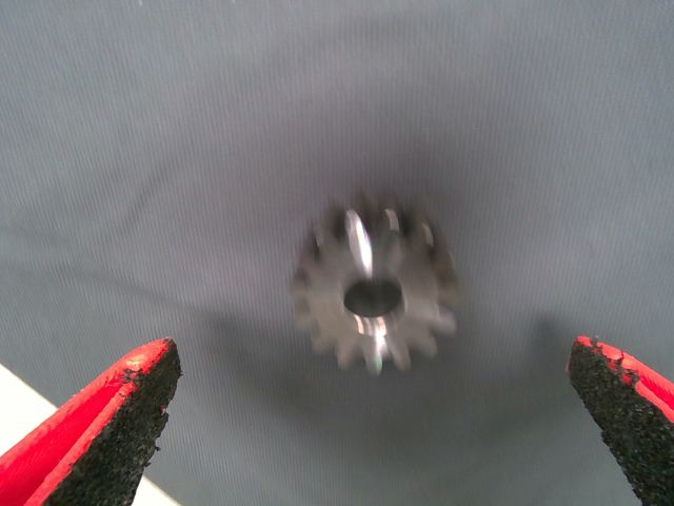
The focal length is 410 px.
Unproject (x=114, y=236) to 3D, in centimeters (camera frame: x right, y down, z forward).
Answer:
(-6.9, -0.7, 12.3)

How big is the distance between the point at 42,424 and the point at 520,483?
162mm

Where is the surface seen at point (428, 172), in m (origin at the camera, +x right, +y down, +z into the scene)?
(0.023, -0.024, 0.109)

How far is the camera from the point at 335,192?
113mm

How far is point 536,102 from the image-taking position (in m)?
0.100

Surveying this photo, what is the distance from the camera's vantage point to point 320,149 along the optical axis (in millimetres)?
108

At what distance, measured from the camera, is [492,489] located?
6.27 inches

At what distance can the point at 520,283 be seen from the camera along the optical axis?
121mm

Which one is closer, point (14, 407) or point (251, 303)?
point (251, 303)

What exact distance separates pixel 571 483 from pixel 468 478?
39 mm

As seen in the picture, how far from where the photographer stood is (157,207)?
11.8 centimetres

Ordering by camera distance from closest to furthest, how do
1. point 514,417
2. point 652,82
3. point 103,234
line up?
point 652,82 → point 103,234 → point 514,417

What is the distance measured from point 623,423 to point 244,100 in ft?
0.365

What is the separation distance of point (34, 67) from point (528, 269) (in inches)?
5.74

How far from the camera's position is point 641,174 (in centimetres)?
10.6

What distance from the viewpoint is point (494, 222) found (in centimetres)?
11.4

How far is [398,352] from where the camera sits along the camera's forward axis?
0.339ft

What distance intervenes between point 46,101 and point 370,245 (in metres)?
0.096

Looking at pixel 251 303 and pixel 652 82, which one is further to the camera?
pixel 251 303

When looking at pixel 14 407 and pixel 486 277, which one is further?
pixel 14 407

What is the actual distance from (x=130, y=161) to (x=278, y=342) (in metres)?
0.071

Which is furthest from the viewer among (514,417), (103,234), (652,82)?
(514,417)

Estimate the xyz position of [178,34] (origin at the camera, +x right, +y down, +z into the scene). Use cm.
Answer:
(-4.0, -5.6, 9.9)
